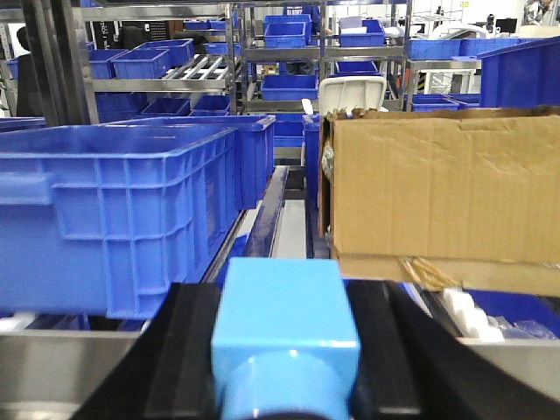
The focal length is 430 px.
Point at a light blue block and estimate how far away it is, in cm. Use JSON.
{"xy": [285, 337], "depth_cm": 8.6}
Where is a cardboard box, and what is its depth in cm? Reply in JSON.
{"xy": [447, 185], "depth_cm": 47.4}
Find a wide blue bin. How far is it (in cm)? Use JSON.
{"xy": [114, 211], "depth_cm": 39.9}
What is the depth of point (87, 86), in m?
1.057
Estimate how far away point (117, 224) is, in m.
0.403
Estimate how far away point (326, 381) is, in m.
0.083
